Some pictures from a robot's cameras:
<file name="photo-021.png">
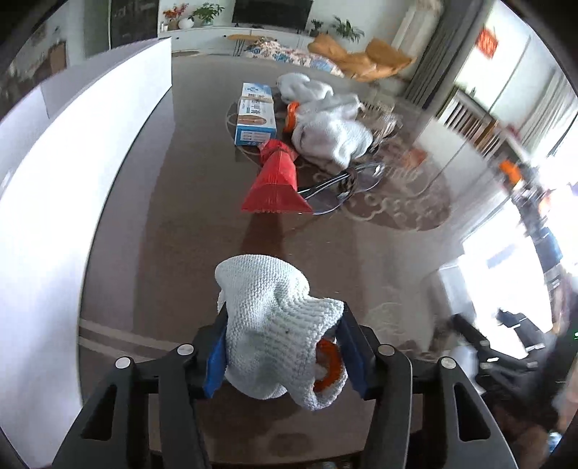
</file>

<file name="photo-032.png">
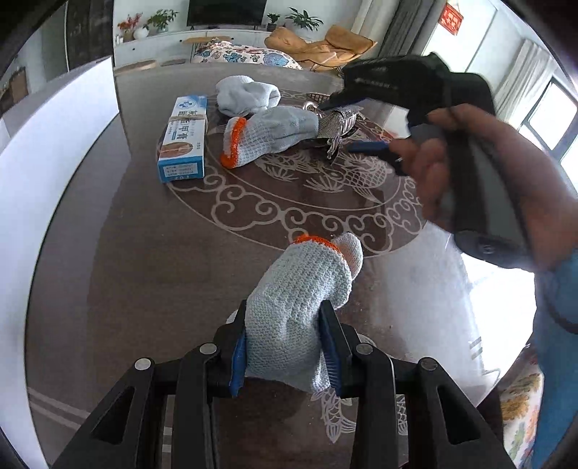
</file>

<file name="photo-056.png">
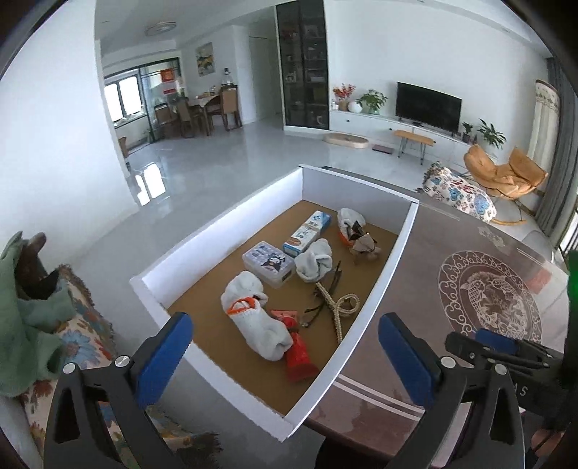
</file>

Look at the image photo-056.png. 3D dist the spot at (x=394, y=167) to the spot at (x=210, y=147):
2.53 metres.
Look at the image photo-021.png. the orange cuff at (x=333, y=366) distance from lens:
0.09 metres.
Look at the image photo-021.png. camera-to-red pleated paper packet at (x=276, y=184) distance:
0.14 metres.
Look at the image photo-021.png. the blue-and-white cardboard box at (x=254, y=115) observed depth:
0.21 metres.
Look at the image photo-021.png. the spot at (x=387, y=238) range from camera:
0.20 metres.
